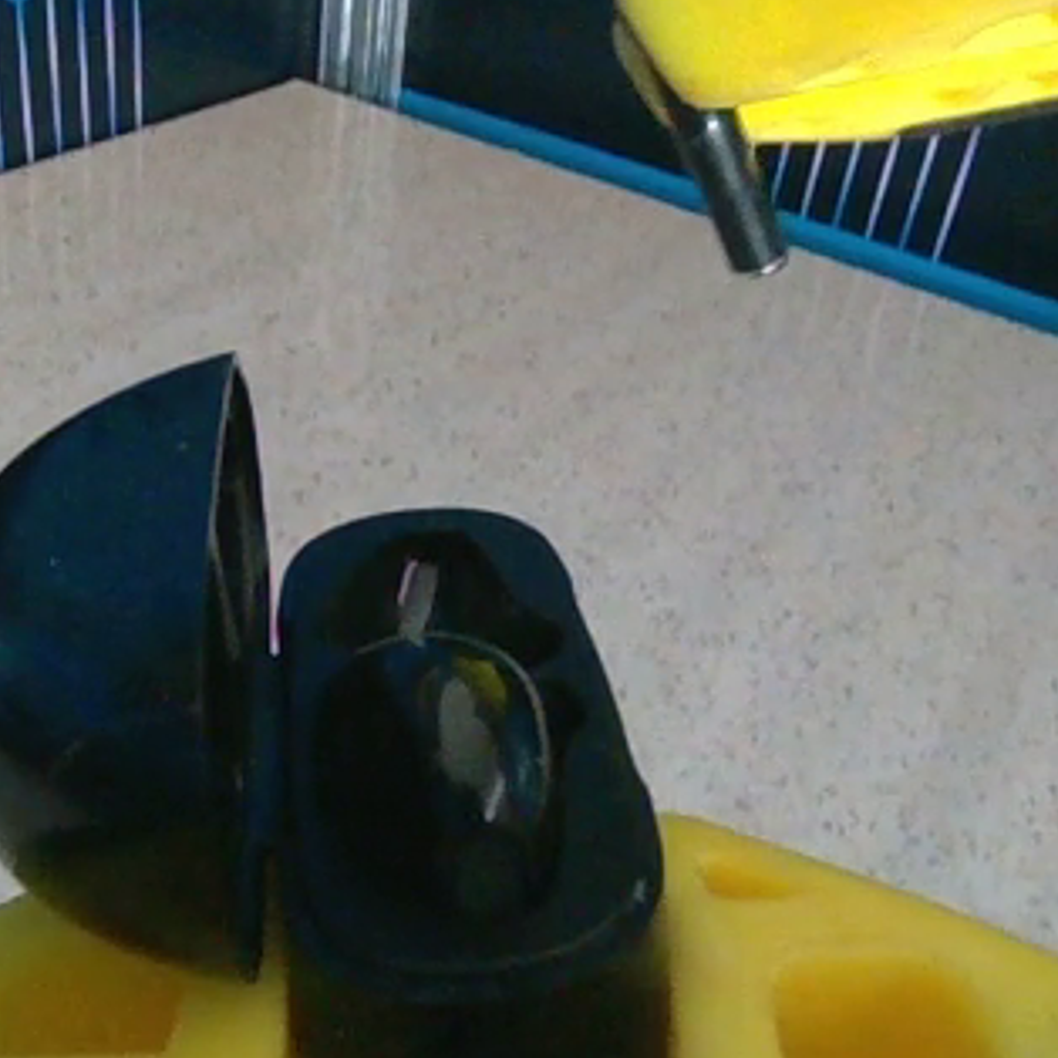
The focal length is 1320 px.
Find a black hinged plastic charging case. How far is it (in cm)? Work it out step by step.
Position in the image: (416, 759)
Endpoints: (11, 466), (662, 1052)
Size in pixels = √((662 - 11)² + (1052 - 466)²) = 876 px
Actual size ≈ 4.6 cm
Depth = focal length · actual size / size in pixels = 1320 · 4.6 / 876 = 6.9 cm
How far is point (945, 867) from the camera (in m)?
0.327
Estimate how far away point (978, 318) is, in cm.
60.8
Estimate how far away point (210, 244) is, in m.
0.584
